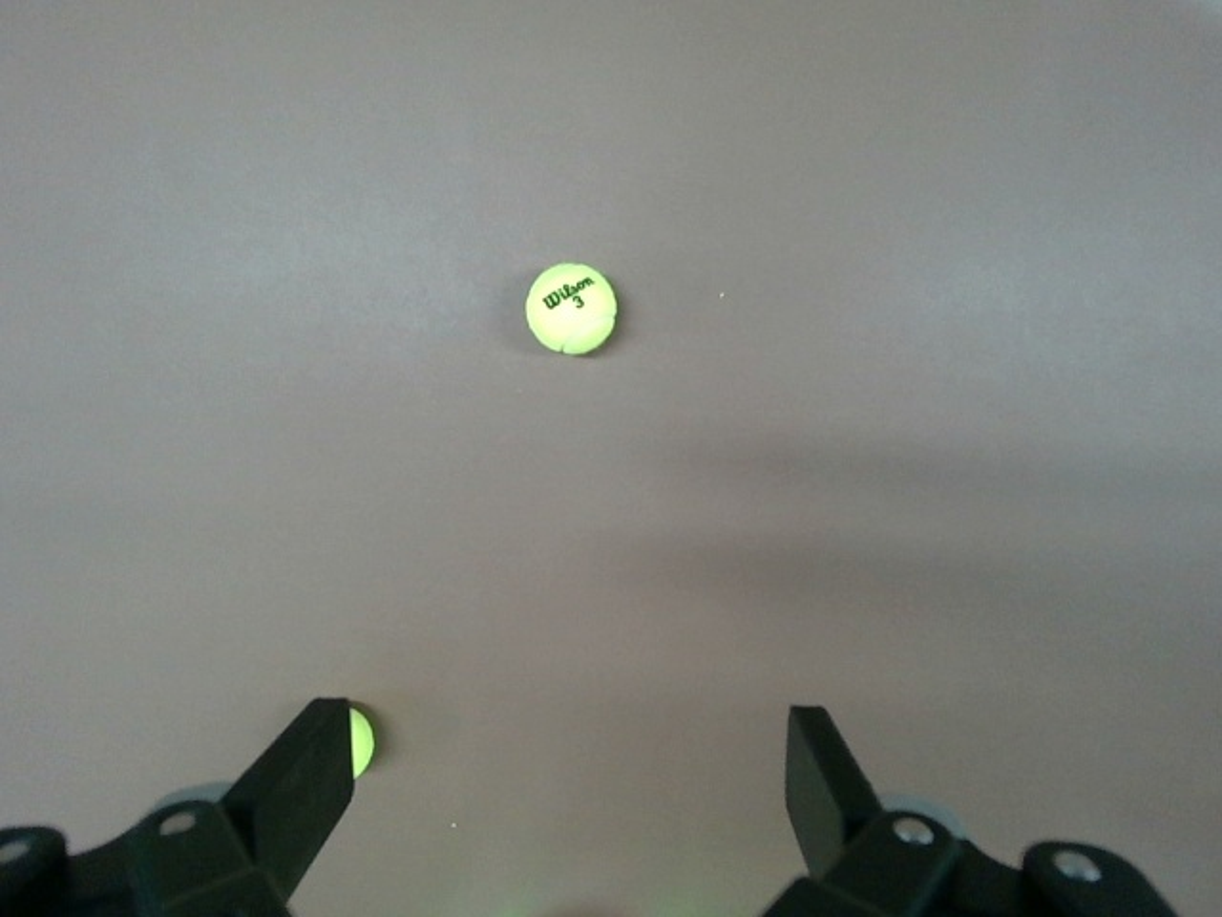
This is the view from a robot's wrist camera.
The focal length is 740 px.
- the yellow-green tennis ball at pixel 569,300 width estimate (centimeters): 6.8
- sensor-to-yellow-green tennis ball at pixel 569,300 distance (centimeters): 54.6
